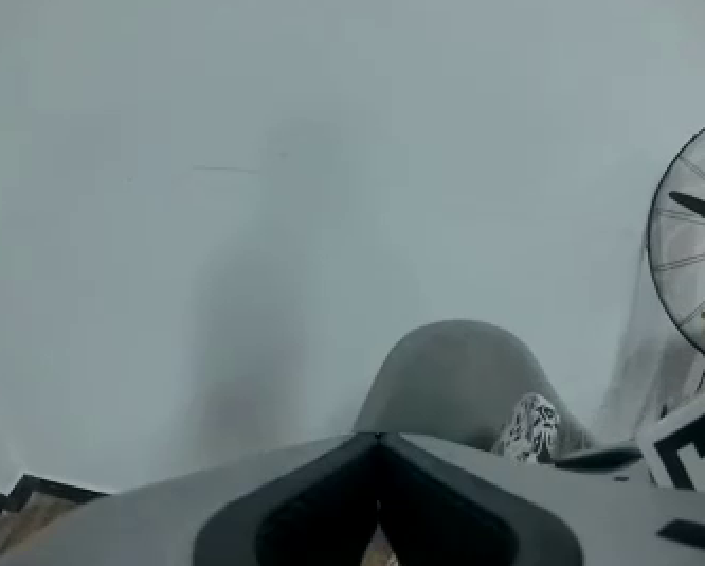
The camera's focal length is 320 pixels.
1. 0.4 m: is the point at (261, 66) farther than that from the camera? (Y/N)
Y.
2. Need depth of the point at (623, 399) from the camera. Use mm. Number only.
980
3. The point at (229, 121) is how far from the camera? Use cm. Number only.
61.0
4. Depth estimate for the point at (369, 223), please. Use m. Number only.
0.704
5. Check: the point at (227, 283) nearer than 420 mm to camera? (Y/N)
N.
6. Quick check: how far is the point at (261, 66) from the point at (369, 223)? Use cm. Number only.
41.4
